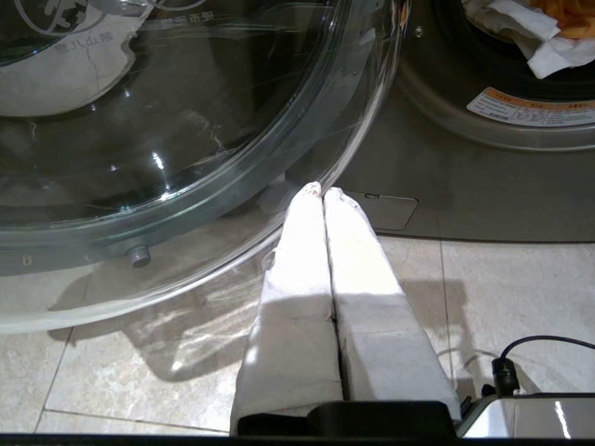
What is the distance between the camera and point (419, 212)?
72.6 cm

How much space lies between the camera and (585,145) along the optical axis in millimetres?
560

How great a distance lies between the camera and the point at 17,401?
2.098 feet

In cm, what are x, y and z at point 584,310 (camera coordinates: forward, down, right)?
(75.7, 16.3, 53.4)

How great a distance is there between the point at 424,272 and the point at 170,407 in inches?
20.33

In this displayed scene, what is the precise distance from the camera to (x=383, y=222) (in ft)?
2.503

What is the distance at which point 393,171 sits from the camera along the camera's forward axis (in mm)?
634

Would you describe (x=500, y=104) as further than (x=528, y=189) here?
No

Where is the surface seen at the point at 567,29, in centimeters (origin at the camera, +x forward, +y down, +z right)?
(57.0, -26.9, 37.4)

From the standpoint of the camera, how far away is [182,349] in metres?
0.691

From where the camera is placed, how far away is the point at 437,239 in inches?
32.35

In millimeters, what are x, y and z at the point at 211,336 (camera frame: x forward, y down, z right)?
(704, 202, -155)

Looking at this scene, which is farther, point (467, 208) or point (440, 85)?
point (467, 208)

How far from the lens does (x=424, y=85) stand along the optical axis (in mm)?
519

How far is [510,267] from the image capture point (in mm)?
798

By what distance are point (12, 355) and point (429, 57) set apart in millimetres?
806

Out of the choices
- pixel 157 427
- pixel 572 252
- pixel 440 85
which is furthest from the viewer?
pixel 572 252

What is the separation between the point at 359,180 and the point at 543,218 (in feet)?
1.171

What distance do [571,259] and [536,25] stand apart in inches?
19.74

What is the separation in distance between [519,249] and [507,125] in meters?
0.351

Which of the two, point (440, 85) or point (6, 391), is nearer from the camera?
point (440, 85)

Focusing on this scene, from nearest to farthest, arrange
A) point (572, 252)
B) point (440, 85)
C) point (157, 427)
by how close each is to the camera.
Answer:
point (440, 85) → point (157, 427) → point (572, 252)
